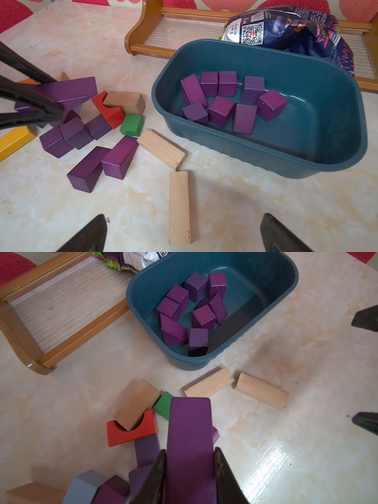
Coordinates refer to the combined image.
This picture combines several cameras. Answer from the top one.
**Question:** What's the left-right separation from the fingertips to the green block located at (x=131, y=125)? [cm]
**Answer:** left by 8 centimetres

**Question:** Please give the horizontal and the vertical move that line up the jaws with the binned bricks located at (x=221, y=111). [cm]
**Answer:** right by 6 centimetres, up by 1 centimetre

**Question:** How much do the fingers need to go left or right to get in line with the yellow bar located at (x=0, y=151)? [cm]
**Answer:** left by 29 centimetres

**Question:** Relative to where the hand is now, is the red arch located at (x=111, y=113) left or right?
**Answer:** left

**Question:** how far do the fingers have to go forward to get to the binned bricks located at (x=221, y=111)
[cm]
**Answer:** 16 centimetres

